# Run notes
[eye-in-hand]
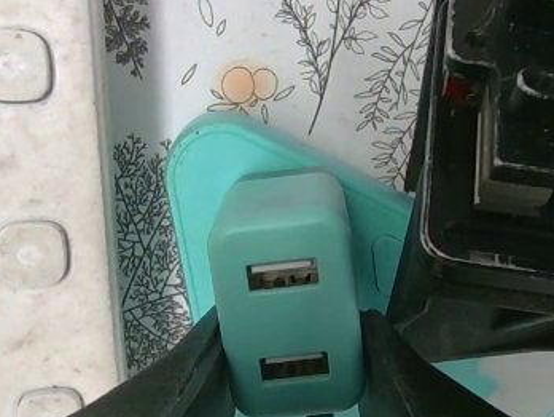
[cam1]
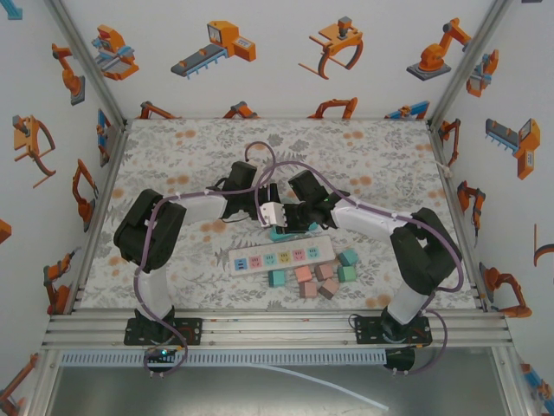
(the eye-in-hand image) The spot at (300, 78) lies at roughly 7.3 inches from the camera.
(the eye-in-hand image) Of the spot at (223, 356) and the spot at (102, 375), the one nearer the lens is the spot at (223, 356).
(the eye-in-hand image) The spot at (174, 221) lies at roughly 6.0 inches from the camera.
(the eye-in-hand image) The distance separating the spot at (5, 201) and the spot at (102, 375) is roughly 1.9 inches.
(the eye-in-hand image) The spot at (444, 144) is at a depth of 3.8 inches.
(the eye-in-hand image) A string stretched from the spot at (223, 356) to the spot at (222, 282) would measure 0.6 inches.
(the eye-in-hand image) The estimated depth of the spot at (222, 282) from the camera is 4.4 inches.
